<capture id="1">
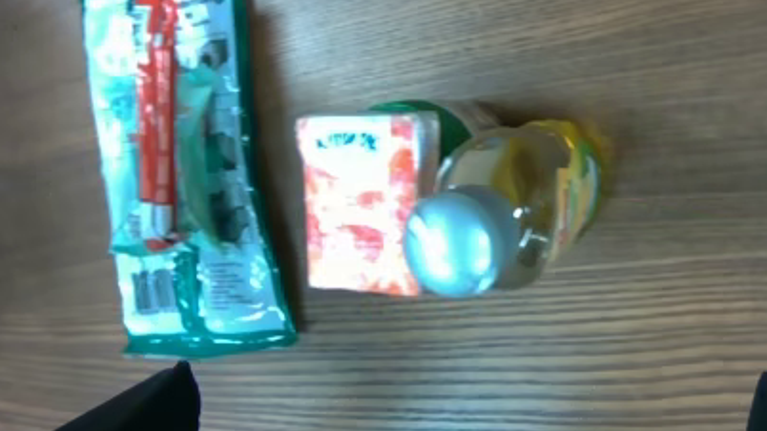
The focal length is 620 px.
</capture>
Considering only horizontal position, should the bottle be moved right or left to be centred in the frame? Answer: left
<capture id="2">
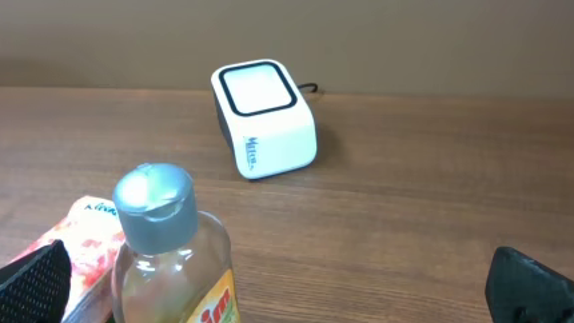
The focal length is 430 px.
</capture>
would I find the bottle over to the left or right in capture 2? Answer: left
